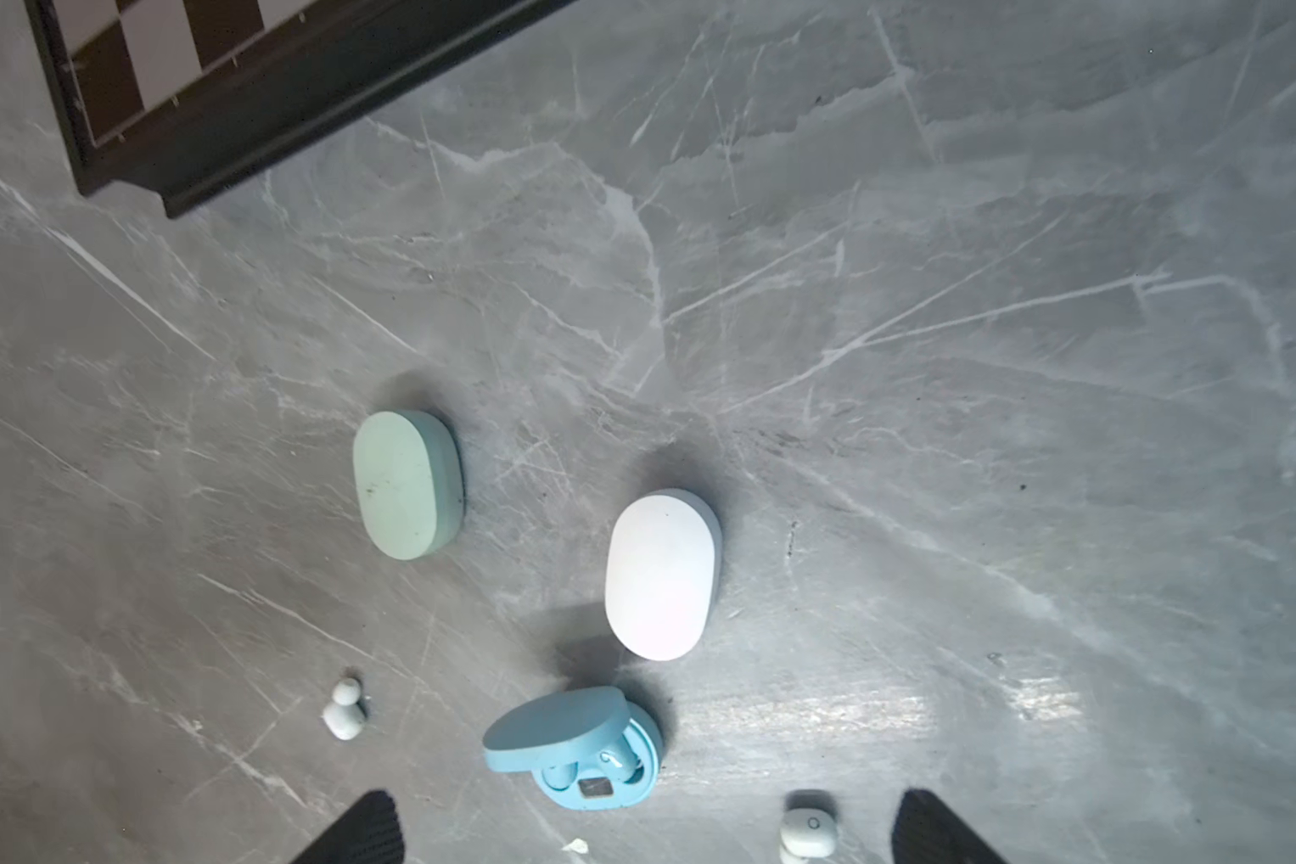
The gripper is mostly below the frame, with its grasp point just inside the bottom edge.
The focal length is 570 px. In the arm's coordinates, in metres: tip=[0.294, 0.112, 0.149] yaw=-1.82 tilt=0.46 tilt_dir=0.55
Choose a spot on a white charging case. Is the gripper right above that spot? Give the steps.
White charging case: pixel (667, 532)
Going straight down, the gripper lands at: (757, 576)
Offset right in the picture ≈ -0.030 m
Offset up in the picture ≈ 0.019 m
Picture right, in the arm's axes = (cos(yaw), sin(yaw)) = (cos(-1.82), sin(-1.82)) = (-0.247, -0.969)
Picture up, in the arm's axes = (-sin(yaw), cos(yaw)) = (0.969, -0.247)
Move = offset right * picture right + offset up * picture up = -0.030 * (-0.247, -0.969) + 0.019 * (0.969, -0.247) = (0.026, 0.024) m
New position = tip + move = (0.294, 0.112) + (0.026, 0.024) = (0.320, 0.136) m
Length of the move = sqrt(0.026^2 + 0.024^2) = 0.035 m
Lined up (within 0.02 m)? 0.035 >= 0.02, so no
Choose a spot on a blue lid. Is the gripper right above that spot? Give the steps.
Blue lid: pixel (548, 733)
Going straight down, the gripper lands at: (757, 576)
Offset right in the picture ≈ -0.069 m
Offset up in the picture ≈ -0.050 m
Picture right, in the arm's axes = (cos(yaw), sin(yaw)) = (cos(-1.82), sin(-1.82)) = (-0.247, -0.969)
Picture up, in the arm's axes = (-sin(yaw), cos(yaw)) = (0.969, -0.247)
Move = offset right * picture right + offset up * picture up = -0.069 * (-0.247, -0.969) + (-0.050) * (0.969, -0.247) = (-0.031, 0.079) m
New position = tip + move = (0.294, 0.112) + (-0.031, 0.079) = (0.263, 0.191) m
Length of the move = sqrt((-0.031)^2 + 0.079^2) = 0.085 m
Lined up (within 0.02 m)? 0.085 >= 0.02, so no
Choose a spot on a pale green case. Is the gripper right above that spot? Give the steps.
Pale green case: pixel (406, 461)
Going straight down, the gripper lands at: (757, 576)
Offset right in the picture ≈ -0.140 m
Offset up in the picture ≈ 0.040 m
Picture right, in the arm's axes = (cos(yaw), sin(yaw)) = (cos(-1.82), sin(-1.82)) = (-0.247, -0.969)
Picture up, in the arm's axes = (-sin(yaw), cos(yaw)) = (0.969, -0.247)
Move = offset right * picture right + offset up * picture up = -0.140 * (-0.247, -0.969) + 0.040 * (0.969, -0.247) = (0.073, 0.126) m
New position = tip + move = (0.294, 0.112) + (0.073, 0.126) = (0.367, 0.238) m
Length of the move = sqrt(0.073^2 + 0.126^2) = 0.146 m
Lined up (within 0.02 m)? 0.146 >= 0.02, so no
